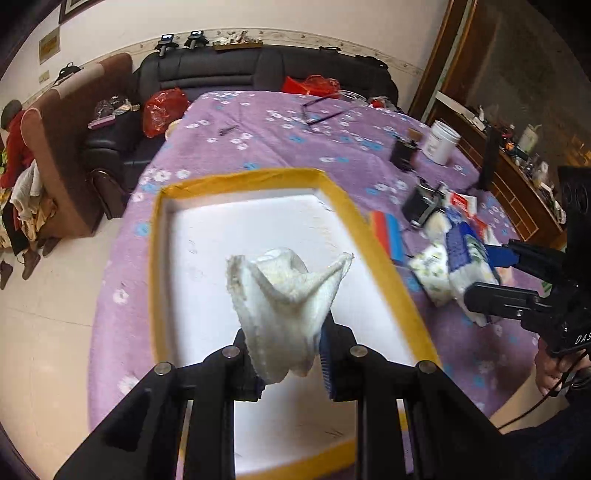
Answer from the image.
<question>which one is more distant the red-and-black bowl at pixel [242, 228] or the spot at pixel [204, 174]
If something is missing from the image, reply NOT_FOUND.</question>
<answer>NOT_FOUND</answer>
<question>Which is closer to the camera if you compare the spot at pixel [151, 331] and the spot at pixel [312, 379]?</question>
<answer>spot at pixel [151, 331]</answer>
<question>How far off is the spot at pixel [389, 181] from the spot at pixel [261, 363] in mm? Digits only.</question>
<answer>413</answer>
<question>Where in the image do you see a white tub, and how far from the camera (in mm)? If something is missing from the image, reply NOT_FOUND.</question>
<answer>[441, 142], 464 millimetres</answer>
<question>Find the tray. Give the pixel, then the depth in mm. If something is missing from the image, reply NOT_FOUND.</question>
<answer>[384, 269], 238 millimetres</answer>
